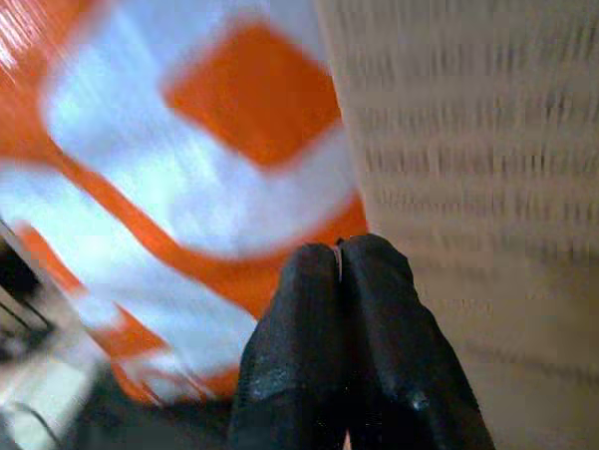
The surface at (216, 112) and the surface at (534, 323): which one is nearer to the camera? the surface at (534, 323)
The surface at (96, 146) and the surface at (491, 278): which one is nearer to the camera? the surface at (491, 278)
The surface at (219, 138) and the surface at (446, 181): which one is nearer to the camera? the surface at (446, 181)
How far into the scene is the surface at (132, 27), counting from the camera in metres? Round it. ~0.15 m
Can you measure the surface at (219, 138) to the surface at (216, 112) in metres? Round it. ~0.01 m
